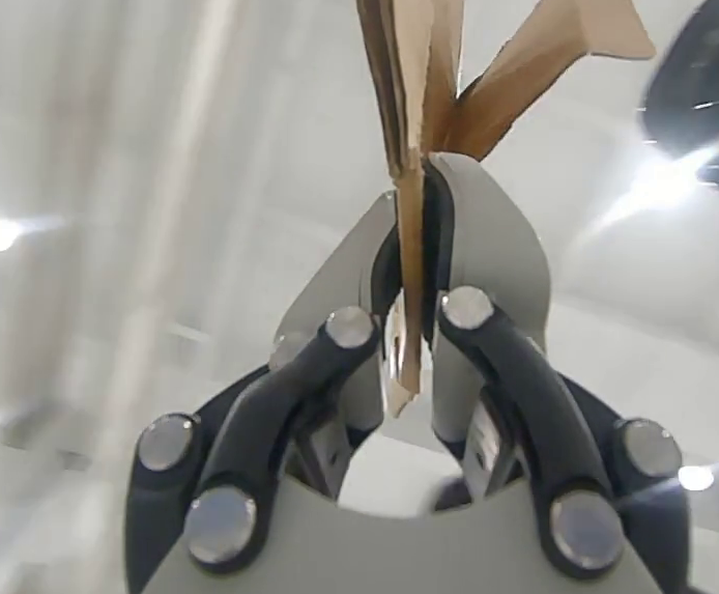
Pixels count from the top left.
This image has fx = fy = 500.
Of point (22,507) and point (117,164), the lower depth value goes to point (117,164).
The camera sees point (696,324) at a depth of 3.04 m.
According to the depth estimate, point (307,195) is 3.32 m from the camera.
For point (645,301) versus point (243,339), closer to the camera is point (645,301).
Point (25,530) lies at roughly 5.27 m from the camera.
